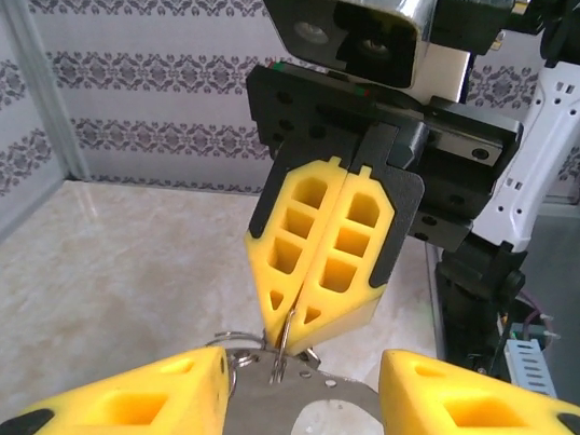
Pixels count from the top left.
When point (191,112) and point (480,221) are compared by camera distance, the farther is point (191,112).
Point (47,196) has a depth from the camera of 842 mm.
The z-distance from the camera to point (315,285) is 139 mm.
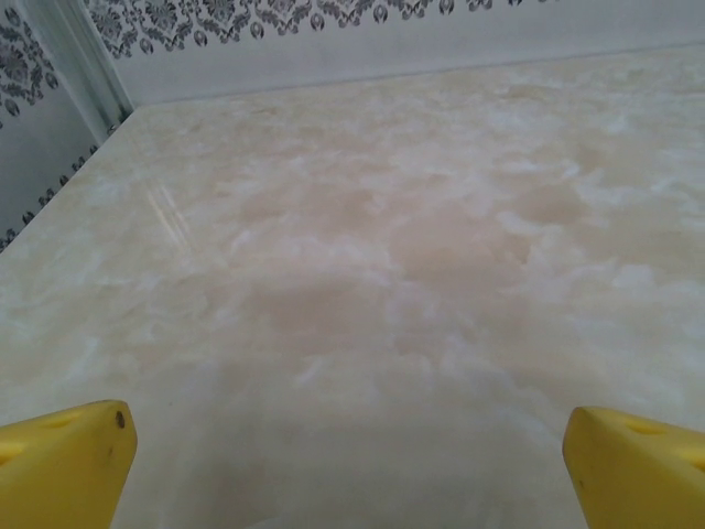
When point (281,337) and point (170,82) are compared by camera distance, the farther is point (170,82).
Point (333,431) has a depth from the camera of 167 mm.
The z-distance from the camera to point (176,51) is 441 mm.
